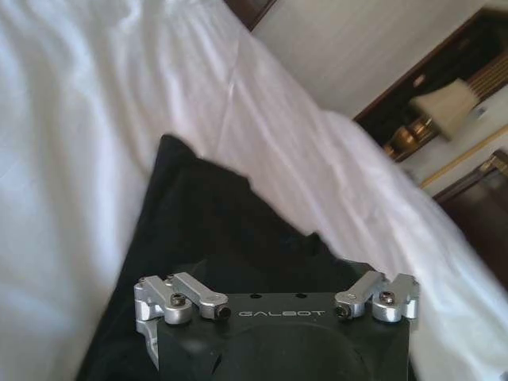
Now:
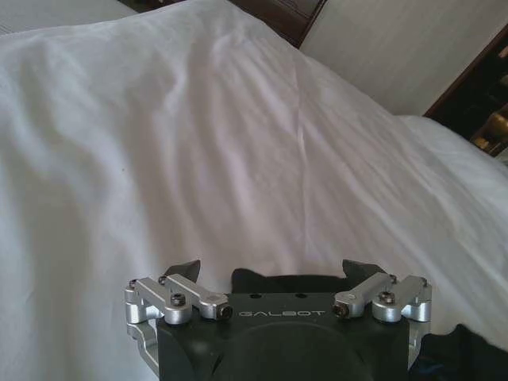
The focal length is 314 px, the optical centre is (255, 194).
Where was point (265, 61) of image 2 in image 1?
[212, 25]
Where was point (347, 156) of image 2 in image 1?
[266, 115]
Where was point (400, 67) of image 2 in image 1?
[338, 72]
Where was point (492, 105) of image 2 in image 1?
[401, 122]
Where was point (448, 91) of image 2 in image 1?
[373, 103]
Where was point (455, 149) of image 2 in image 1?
[361, 142]
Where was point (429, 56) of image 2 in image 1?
[363, 69]
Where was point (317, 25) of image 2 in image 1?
[271, 15]
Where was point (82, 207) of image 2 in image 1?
[56, 67]
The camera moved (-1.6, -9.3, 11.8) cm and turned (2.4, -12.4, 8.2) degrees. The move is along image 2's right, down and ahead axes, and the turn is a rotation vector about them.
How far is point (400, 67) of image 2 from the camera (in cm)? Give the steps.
Same point in image 1: (338, 72)
Lens distortion: small
Without the rotation = (338, 72) rotated by (-2.4, 12.4, -8.2) degrees = (395, 62)
Disparity in x = 395 - 400 = -5 px, too small to triangulate
Depth by eye ≈ 307.9 cm
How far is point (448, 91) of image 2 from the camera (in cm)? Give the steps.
Same point in image 1: (373, 103)
Lens distortion: small
Without the rotation = (373, 103) rotated by (-2.4, 12.4, -8.2) degrees = (441, 86)
Disparity in x = 441 - 448 = -7 px, too small to triangulate
Depth by eye ≈ 310.5 cm
